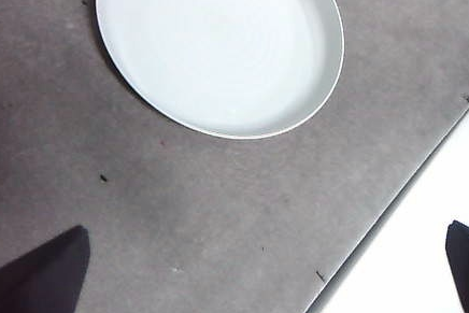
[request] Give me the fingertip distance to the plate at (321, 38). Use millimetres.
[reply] 293 mm.
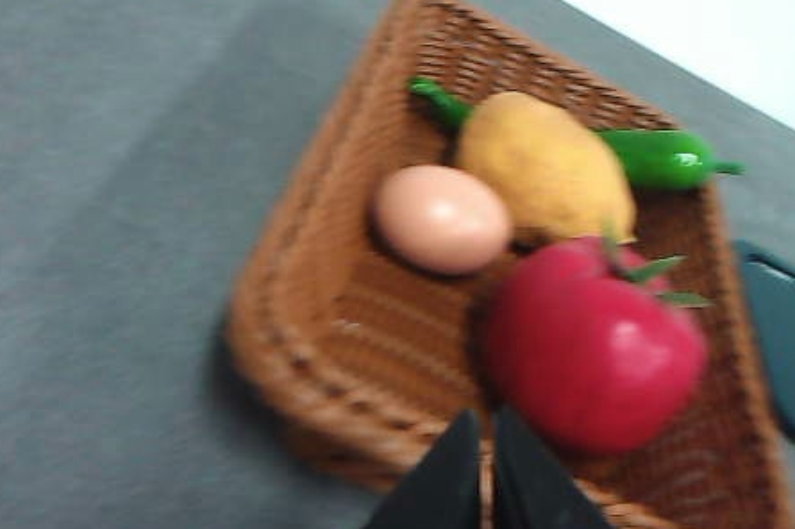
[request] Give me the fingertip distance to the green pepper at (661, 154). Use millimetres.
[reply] 317 mm.
